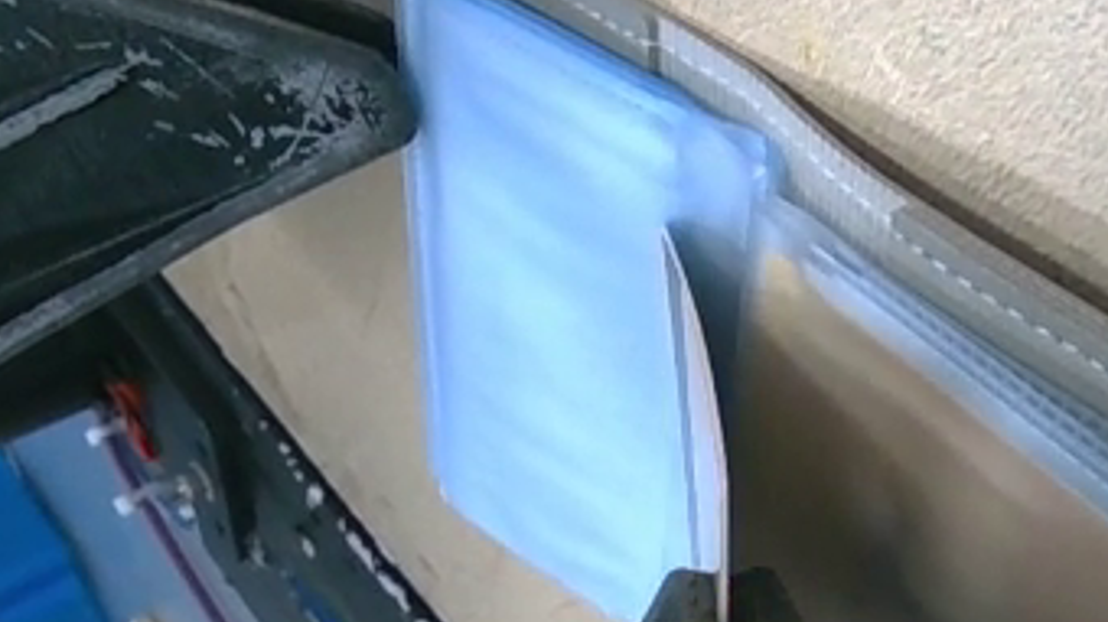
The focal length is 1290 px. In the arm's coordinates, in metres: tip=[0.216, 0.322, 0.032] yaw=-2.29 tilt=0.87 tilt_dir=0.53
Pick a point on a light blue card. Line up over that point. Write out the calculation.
Light blue card: pixel (536, 307)
Where the gripper would land: (816, 533)
Error right in the image ≈ -0.055 m
Error up in the image ≈ 0.009 m
Image right, in the arm's axes = (cos(yaw), sin(yaw)) = (cos(-2.29), sin(-2.29)) = (-0.659, -0.752)
Image up, in the arm's axes = (-sin(yaw), cos(yaw)) = (0.752, -0.659)
Move = error right × image right + error up × image up = -0.055 × (-0.659, -0.752) + 0.009 × (0.752, -0.659) = (0.043, 0.035) m
Goal = tip + move = (0.216, 0.322) + (0.043, 0.035) = (0.259, 0.357) m
Length of the move = √(0.043² + 0.035²) = 0.055 m
Lined up before the move (within 0.02 m)? 0.055 ≥ 0.02, so no
